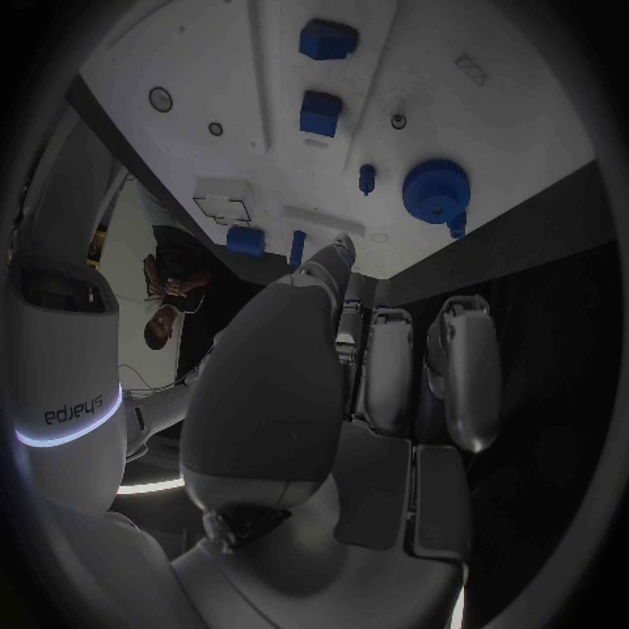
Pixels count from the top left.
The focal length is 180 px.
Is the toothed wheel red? No, it's blue.
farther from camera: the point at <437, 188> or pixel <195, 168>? pixel <195, 168>
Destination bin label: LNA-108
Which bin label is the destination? LNA-108
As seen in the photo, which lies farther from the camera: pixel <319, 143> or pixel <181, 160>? pixel <181, 160>
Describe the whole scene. A grey robotic hand reaches toward a pale work surface holding several blue parts, including a toothed wheel and some blocks. A person in dark clothing appears upside down at the left, near a robot arm with a glowing light ring. The edges of the wide-angle view are dark.
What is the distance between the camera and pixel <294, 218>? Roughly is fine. around 203 millimetres
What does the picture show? A wide-angle wrist view shows a robotic hand near a pale surface with blue parts on it, with a person in the background.
